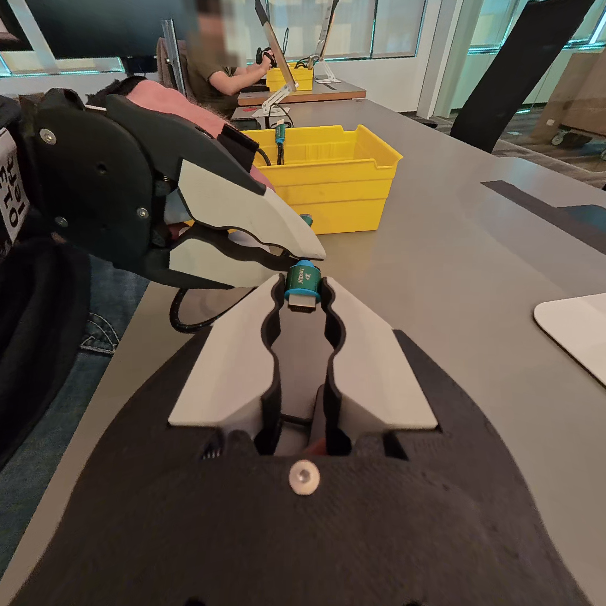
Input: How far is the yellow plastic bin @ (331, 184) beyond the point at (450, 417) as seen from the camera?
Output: 25.7 centimetres
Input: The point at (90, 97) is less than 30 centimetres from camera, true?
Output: yes
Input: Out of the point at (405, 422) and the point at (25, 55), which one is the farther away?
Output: the point at (25, 55)
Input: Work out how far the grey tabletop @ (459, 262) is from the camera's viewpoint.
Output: 32.4 centimetres
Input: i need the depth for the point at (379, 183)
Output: 32.8 centimetres
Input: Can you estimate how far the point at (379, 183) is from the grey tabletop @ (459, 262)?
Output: 14.3 centimetres
